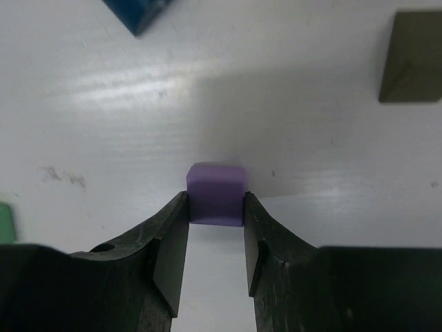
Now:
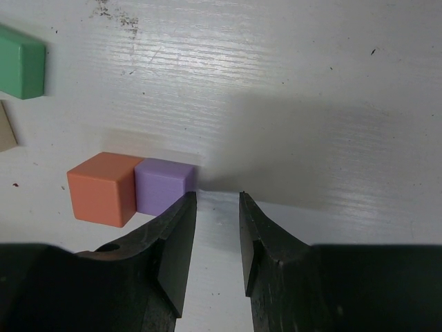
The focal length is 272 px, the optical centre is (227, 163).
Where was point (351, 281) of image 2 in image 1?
on the gripper
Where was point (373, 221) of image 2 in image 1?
hidden
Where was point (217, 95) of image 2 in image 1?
hidden
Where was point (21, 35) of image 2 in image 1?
out of view
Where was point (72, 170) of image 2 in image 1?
hidden
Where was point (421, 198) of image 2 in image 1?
hidden
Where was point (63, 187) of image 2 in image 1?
hidden
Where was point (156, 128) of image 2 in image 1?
hidden
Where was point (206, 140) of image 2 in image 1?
hidden
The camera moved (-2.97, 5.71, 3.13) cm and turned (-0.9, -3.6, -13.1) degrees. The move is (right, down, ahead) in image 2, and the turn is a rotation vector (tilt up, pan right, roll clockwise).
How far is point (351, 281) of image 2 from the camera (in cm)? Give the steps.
In image 1: it moves with the camera, so can't triangulate
Estimated depth ≈ 3.1 cm
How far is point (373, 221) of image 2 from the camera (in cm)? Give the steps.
In image 1: hidden, so can't triangulate
Estimated depth ≈ 14.4 cm
